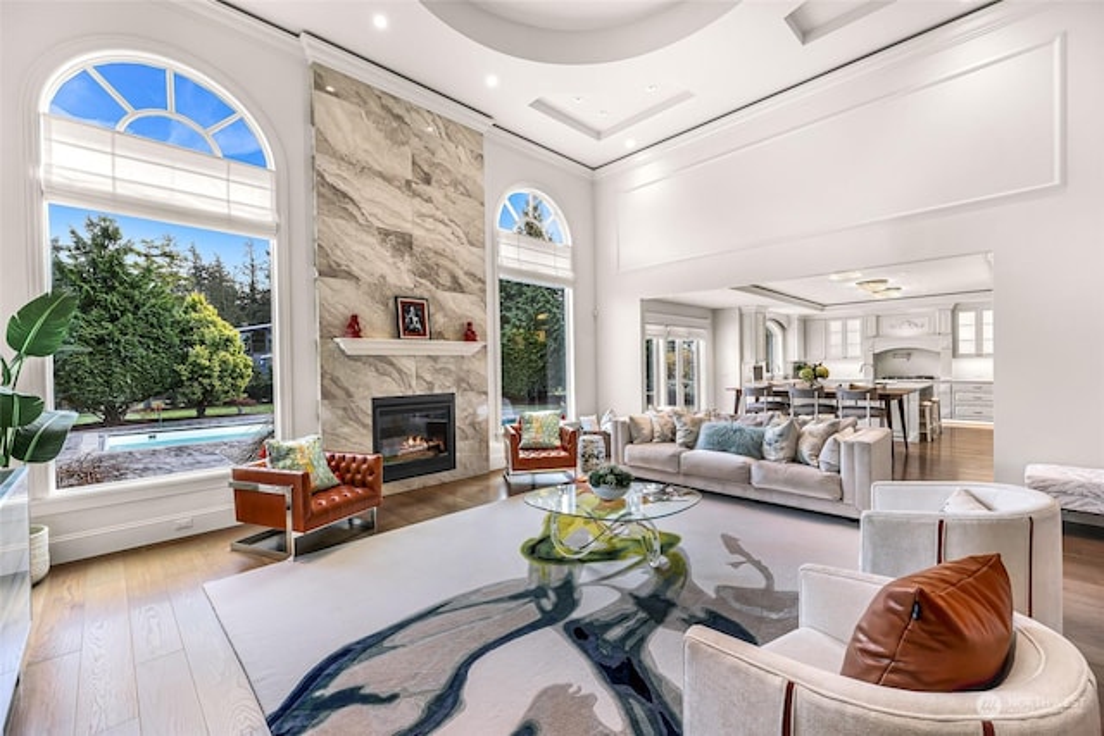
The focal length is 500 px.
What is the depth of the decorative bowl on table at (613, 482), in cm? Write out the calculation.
Opposite edges: (587, 481), (633, 481)
Actual span ~ 33.0 cm
Span in the image = 633 - 587 = 46 px
Depth = focal length * actual span / span in the image = 500 * 33.0 / 46 = 358.7 cm
